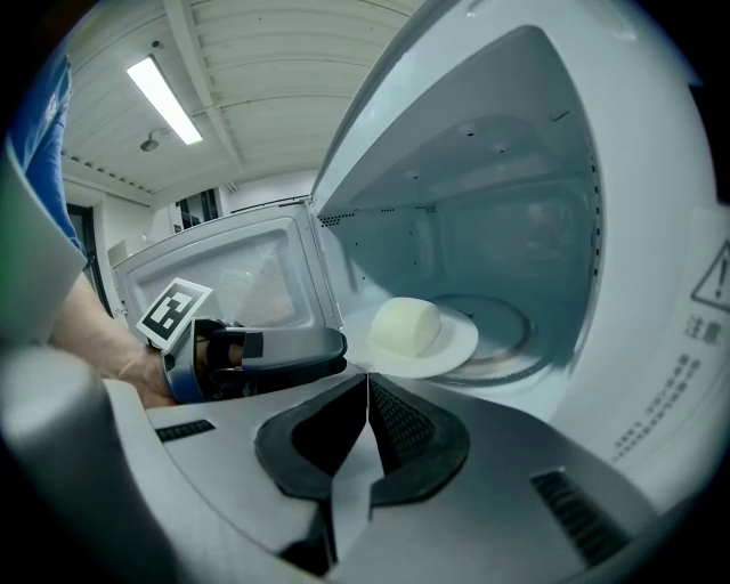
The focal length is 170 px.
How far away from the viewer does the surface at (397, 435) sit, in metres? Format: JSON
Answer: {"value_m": 0.068}
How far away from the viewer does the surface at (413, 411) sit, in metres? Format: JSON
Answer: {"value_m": 0.061}
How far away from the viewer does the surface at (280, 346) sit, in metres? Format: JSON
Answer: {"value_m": 0.126}
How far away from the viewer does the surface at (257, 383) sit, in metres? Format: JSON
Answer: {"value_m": 0.113}
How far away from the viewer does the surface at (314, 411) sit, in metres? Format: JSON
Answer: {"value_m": 0.059}
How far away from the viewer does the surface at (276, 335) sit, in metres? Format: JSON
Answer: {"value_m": 0.131}
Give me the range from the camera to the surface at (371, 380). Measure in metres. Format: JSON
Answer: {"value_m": 0.092}
